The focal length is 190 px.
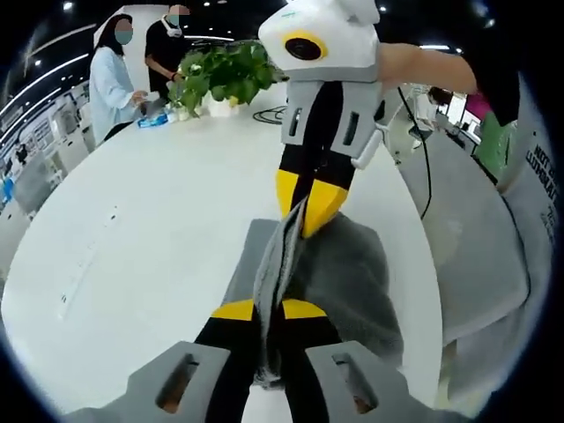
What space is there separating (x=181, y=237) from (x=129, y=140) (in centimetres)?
60.5

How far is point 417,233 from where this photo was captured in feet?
0.876

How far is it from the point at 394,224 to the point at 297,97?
26.6 cm

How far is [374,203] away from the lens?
314 millimetres

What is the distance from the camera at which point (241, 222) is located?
269 millimetres

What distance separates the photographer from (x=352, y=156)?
0.380 feet

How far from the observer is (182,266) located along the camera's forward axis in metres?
0.214

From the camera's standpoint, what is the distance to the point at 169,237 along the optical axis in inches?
9.56

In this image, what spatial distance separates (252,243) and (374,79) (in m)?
0.209

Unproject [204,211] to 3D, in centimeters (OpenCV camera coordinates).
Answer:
(-11.3, -0.5, 28.1)

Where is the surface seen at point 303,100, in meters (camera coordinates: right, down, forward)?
(0.023, -0.094, 0.132)

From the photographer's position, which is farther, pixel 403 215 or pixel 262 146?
pixel 262 146

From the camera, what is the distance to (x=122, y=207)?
0.916 feet

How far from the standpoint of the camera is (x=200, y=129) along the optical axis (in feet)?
1.725

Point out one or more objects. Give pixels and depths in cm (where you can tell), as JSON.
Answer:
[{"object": "cable", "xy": [269, 115]}, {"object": "potted plant", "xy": [225, 75], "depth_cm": 44.9}, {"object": "white counter", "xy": [159, 229], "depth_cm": 25.0}, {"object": "grey towel", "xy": [352, 273]}]

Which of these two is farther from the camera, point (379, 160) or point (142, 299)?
point (379, 160)

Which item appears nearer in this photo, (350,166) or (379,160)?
(350,166)

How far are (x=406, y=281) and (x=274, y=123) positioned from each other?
55.5 centimetres
